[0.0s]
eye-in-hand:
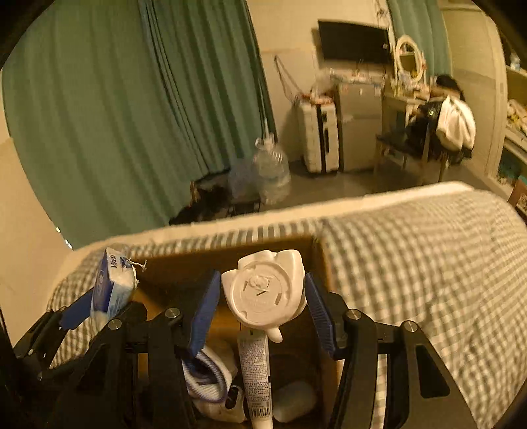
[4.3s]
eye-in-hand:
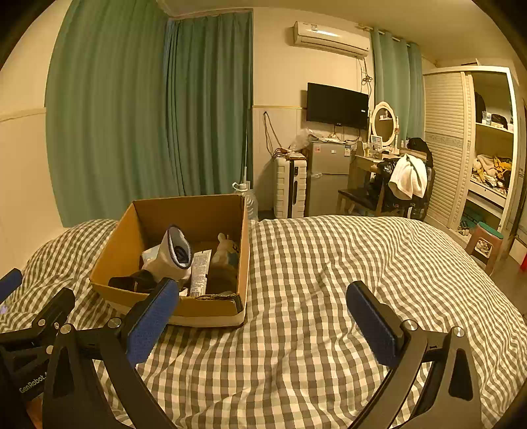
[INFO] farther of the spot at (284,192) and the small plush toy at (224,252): spot at (284,192)
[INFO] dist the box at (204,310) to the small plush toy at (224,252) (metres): 0.13
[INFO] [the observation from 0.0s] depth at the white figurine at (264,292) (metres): 0.11
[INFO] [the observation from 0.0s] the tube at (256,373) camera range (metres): 0.15
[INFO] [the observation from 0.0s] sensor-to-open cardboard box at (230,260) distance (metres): 0.19
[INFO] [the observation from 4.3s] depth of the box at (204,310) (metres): 0.22
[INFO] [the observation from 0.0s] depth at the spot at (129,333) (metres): 0.06
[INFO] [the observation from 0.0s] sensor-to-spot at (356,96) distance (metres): 1.29
